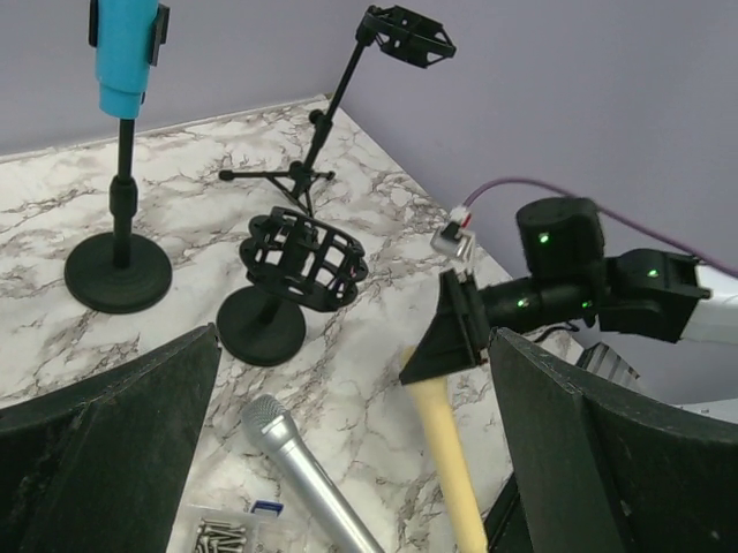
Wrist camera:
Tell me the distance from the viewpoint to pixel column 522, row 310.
About 18 in
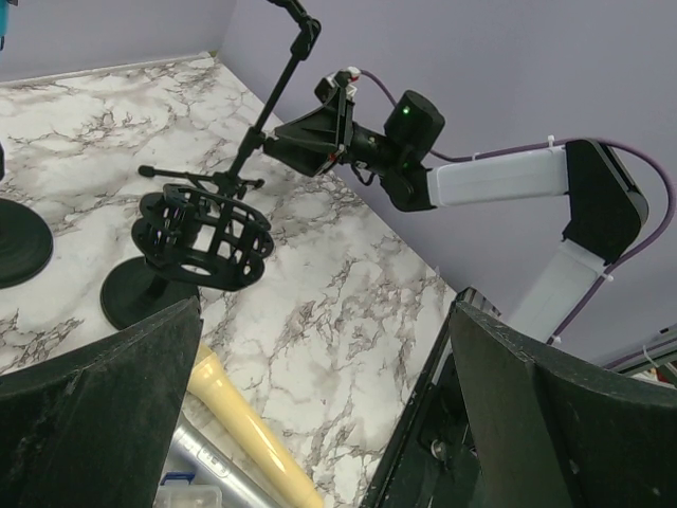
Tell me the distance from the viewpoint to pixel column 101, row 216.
About 20 in
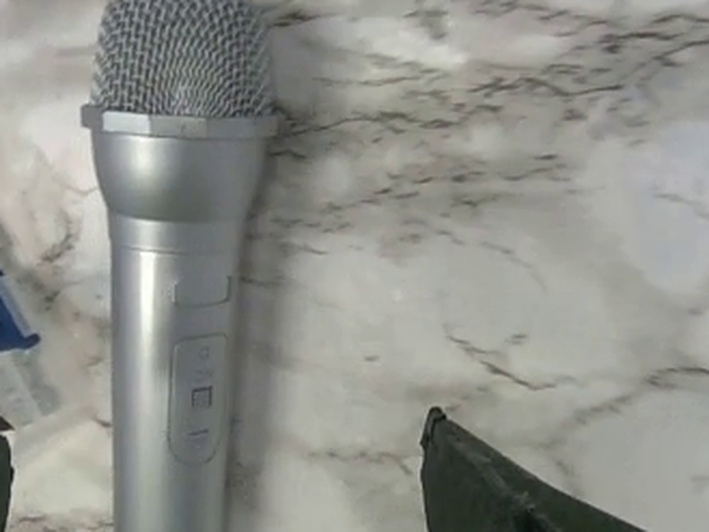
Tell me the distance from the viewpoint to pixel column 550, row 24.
About 8 in
